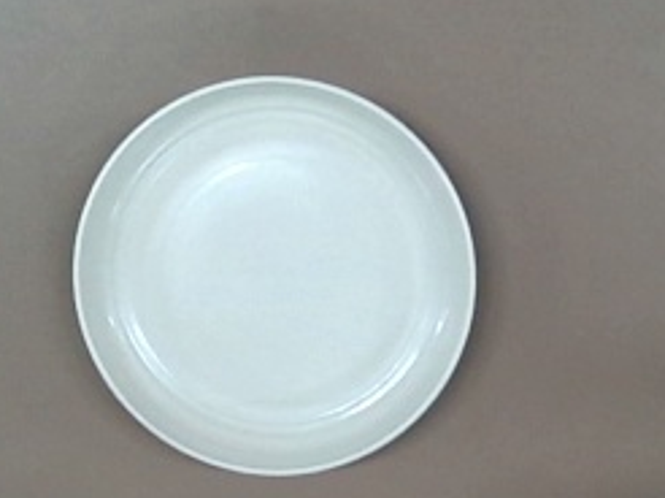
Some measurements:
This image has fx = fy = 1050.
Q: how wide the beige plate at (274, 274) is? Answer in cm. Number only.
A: 20
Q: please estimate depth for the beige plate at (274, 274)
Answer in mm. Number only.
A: 536
